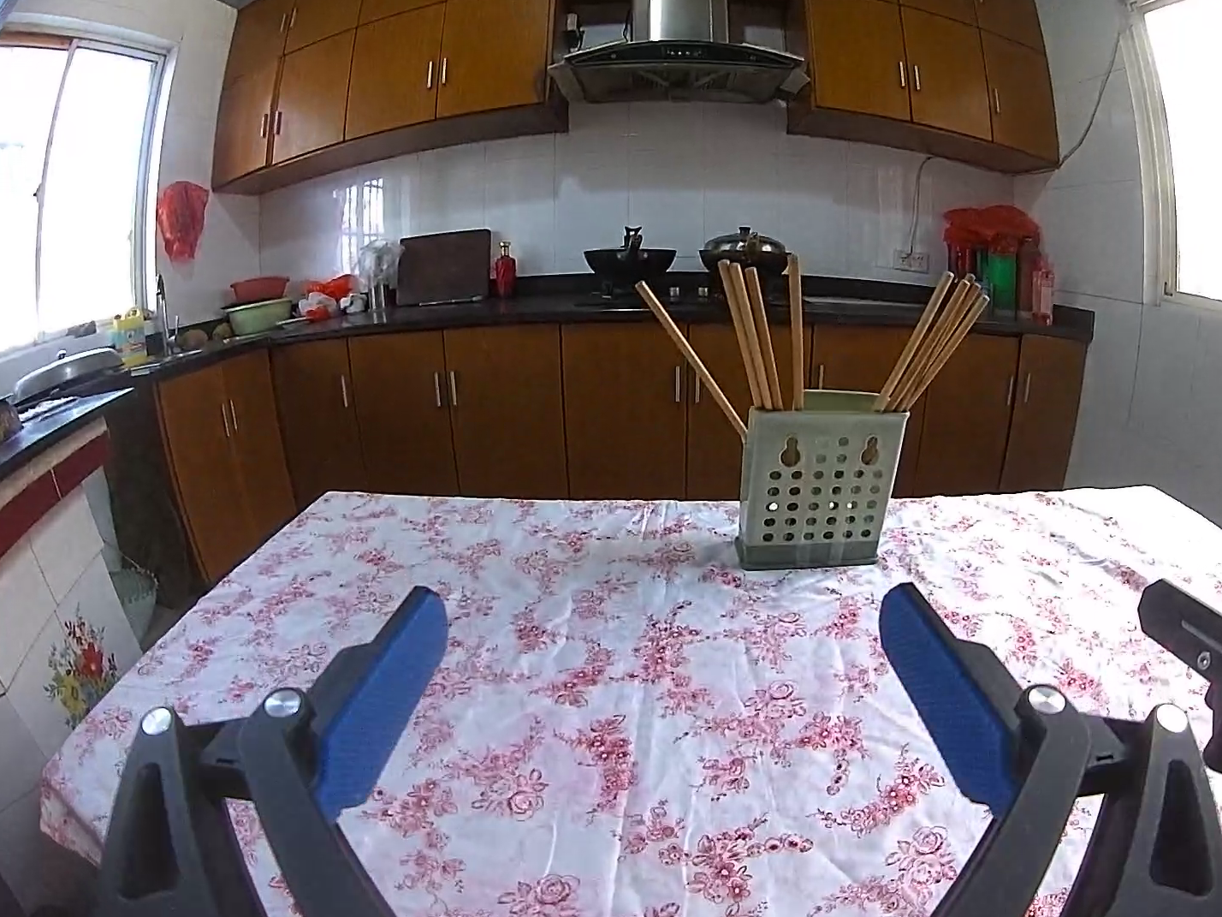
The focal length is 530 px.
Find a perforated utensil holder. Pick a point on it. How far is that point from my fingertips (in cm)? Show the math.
Where the fingertips would meet: pixel (664, 583), depth ≈ 13.1 cm
Perforated utensil holder: pixel (818, 473), depth ≈ 41.0 cm
Ahead = object depth - fingertip depth = 41.0 - 13.1 = 27.9 cm
Right of the fingertips ≈ 12.3 cm
Down from the fingertips ≈ -1.4 cm
Total distance = sqrt(ahead^2 + right^2 + down^2) = sqrt(27.9^2 + 12.3^2 + (-1.4)^2) = 30.5 cm
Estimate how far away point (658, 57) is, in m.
1.343
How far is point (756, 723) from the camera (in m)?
0.273
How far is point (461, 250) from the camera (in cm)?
188.6
